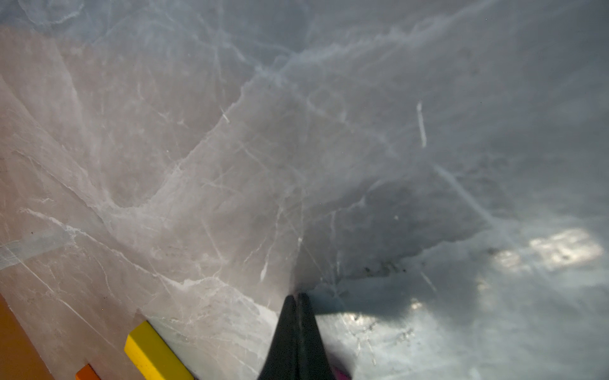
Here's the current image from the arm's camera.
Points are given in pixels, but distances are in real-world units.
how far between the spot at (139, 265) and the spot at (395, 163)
0.183 m
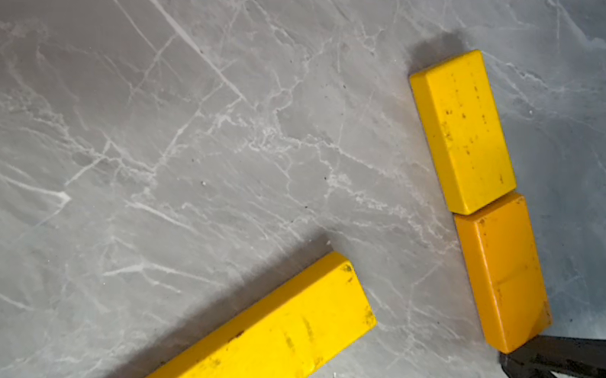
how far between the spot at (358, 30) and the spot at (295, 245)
0.085 m
